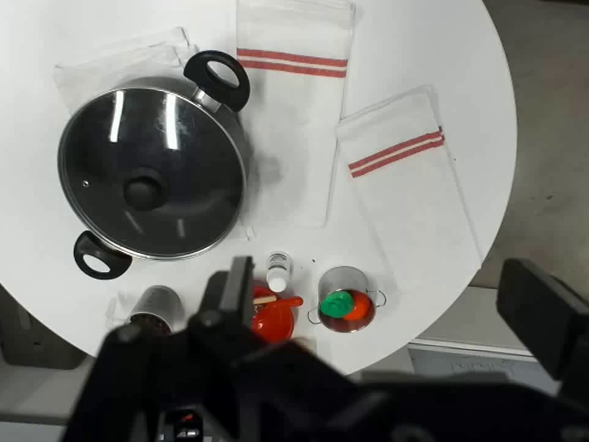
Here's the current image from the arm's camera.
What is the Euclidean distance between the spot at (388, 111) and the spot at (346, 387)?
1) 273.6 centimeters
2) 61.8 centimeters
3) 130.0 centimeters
2
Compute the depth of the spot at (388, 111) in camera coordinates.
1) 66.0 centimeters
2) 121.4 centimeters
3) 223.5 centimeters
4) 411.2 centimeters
1
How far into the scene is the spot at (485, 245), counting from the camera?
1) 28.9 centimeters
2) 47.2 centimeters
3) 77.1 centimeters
3
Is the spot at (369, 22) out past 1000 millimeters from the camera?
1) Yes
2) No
2
